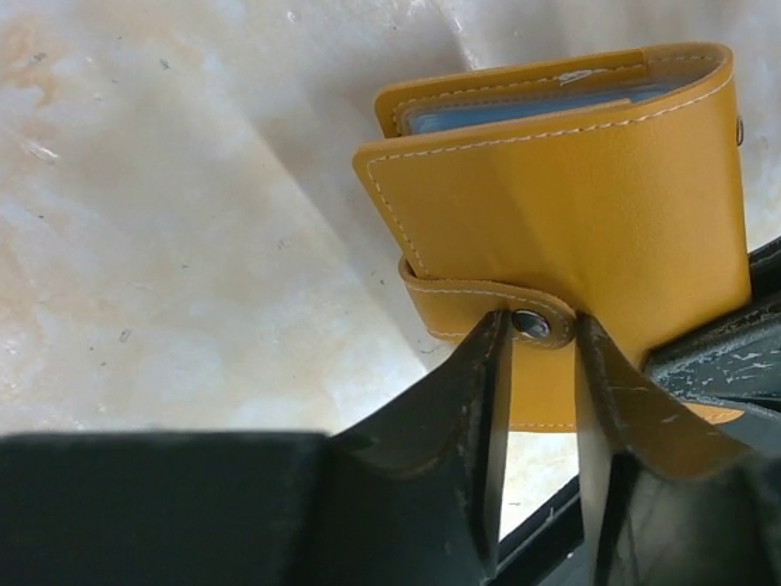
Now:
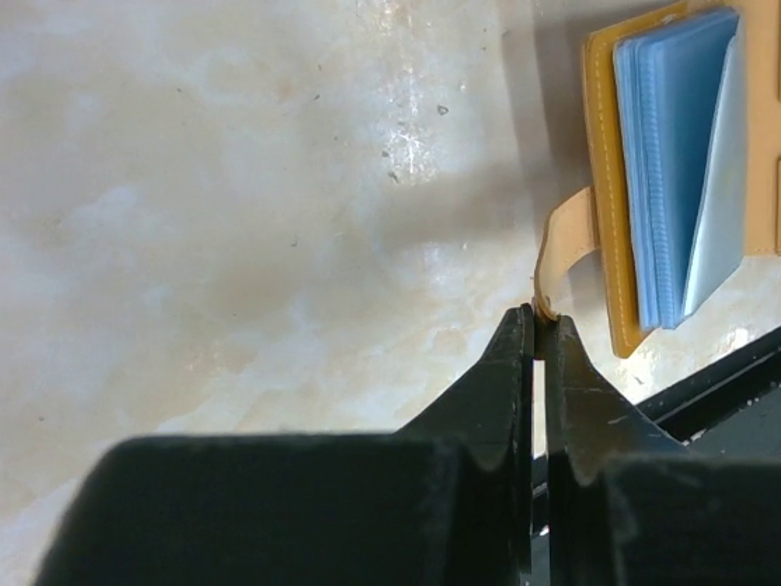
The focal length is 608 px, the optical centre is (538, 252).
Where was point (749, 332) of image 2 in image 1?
hidden
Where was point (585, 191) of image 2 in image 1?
hidden
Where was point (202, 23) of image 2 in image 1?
out of view
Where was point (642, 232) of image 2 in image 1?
hidden
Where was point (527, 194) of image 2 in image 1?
hidden
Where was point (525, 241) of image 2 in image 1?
hidden
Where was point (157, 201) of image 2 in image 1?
out of view
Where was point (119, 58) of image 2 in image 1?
out of view
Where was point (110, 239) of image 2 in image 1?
out of view
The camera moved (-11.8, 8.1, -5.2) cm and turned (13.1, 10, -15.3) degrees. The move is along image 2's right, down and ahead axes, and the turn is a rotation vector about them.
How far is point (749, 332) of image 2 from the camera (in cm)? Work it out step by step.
Same point in image 1: hidden, so can't triangulate
Depth ≈ 28.3 cm
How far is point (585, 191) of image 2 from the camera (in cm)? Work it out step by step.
Same point in image 1: hidden, so can't triangulate
Depth ≈ 17.4 cm
